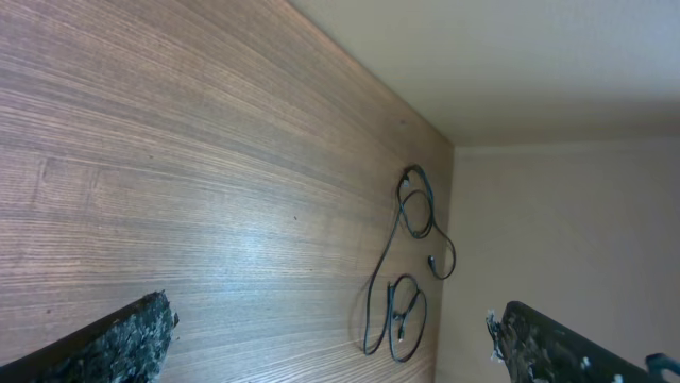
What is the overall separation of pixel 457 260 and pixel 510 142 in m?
0.364

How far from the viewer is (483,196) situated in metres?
0.988

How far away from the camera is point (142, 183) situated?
13.19 inches

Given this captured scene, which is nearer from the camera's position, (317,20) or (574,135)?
(317,20)

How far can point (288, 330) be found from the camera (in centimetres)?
50.0

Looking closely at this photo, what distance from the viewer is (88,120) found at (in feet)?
0.974

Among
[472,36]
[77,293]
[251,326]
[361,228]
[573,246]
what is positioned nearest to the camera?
[77,293]

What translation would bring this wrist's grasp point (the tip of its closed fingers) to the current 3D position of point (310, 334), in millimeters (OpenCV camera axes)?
(-46, 189, 445)

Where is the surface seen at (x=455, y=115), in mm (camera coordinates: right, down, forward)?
(275, -185, 826)

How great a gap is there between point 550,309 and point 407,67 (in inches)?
27.30

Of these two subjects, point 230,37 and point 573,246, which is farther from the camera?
point 573,246

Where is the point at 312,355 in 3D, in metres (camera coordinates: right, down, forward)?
(-0.044, 0.260, 0.546)

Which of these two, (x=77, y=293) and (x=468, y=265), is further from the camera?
(x=468, y=265)

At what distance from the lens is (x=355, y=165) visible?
0.626 m

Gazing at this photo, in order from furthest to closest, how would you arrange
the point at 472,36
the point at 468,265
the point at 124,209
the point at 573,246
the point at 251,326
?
the point at 468,265
the point at 573,246
the point at 472,36
the point at 251,326
the point at 124,209

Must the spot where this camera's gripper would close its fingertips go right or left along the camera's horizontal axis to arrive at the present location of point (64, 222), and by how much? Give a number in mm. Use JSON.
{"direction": "left", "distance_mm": 230}

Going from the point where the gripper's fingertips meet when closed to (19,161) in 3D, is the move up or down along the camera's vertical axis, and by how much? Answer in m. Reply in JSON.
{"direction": "up", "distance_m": 0.058}

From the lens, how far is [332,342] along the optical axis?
1.915ft

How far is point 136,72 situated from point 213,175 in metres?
0.127

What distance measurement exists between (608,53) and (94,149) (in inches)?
27.24

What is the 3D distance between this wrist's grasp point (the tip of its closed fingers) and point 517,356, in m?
0.048

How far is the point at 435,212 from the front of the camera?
93.8 centimetres

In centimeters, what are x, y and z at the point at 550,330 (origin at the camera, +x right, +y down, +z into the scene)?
(4.6, 3.0, 7.5)

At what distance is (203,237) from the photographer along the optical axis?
389 mm

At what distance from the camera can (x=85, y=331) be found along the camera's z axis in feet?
0.224

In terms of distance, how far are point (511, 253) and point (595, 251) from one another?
186 mm

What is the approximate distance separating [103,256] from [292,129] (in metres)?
0.282
